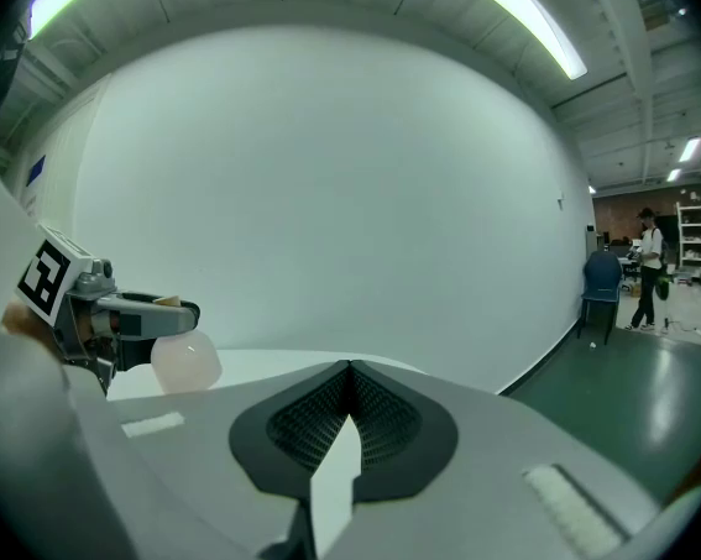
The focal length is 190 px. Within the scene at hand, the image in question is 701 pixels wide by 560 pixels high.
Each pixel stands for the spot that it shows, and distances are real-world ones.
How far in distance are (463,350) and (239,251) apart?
0.895 meters

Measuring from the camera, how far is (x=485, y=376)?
0.753 metres

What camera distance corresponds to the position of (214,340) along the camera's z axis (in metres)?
0.475

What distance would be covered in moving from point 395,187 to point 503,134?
861 mm

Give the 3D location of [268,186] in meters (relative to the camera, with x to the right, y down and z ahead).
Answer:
(-0.237, -0.270, 0.482)

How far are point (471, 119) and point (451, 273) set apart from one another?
0.776 meters

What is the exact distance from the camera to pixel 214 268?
46.4cm

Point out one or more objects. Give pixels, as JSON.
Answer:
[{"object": "bottle", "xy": [184, 361]}]

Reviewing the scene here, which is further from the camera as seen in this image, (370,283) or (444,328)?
(444,328)

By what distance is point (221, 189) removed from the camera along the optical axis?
1.481 ft

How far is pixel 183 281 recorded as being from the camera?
0.444m

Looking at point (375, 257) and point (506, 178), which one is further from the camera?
point (506, 178)

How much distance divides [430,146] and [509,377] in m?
1.268

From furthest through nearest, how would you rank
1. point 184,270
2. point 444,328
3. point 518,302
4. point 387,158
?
point 518,302 > point 444,328 > point 387,158 > point 184,270

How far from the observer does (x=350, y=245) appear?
548 millimetres

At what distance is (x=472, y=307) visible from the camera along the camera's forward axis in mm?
683

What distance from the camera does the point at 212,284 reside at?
465 mm

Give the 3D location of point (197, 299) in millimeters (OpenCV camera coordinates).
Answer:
(-445, 60, 457)
